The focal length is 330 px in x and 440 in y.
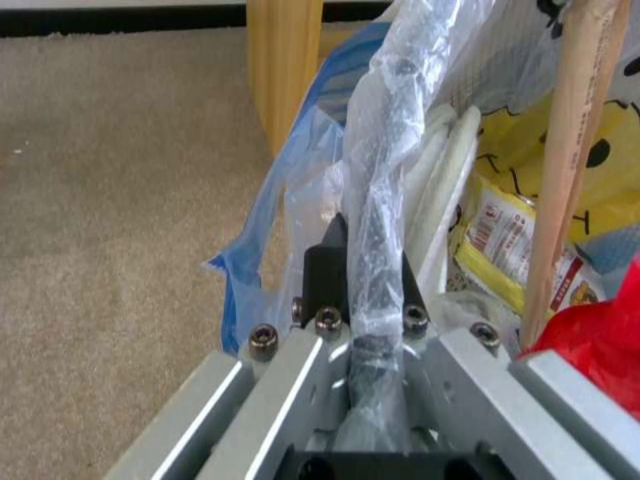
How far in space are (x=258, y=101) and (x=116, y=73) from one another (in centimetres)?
36.7

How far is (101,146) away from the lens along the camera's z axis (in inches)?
26.28

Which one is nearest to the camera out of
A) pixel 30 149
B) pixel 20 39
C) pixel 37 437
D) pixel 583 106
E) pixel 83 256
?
pixel 583 106

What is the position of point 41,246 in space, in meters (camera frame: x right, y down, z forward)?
(-0.459, 0.007, 0.533)

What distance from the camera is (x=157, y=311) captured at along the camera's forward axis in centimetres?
50.6

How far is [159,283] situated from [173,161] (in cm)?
23.2

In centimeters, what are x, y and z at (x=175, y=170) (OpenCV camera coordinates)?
(-29.3, -10.8, 66.2)

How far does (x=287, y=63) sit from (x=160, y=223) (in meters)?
0.312

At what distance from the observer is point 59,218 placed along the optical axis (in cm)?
56.5

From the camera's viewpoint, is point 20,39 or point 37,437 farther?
point 20,39

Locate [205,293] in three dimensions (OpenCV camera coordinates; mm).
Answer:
(-185, 64, 534)

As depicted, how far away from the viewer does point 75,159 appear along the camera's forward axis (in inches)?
25.20

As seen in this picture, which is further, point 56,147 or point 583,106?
point 56,147

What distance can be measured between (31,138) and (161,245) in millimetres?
357

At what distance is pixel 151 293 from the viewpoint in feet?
1.702

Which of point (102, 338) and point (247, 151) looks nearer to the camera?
point (102, 338)

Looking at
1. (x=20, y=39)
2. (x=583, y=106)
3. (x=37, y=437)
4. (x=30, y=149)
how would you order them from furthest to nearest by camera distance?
(x=20, y=39), (x=30, y=149), (x=37, y=437), (x=583, y=106)

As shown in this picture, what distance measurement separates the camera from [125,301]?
0.506 m

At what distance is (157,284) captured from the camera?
0.528 meters

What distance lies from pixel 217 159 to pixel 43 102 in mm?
401

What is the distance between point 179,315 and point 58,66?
25.26 inches

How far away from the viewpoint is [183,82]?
0.821 metres

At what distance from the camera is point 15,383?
16.81 inches
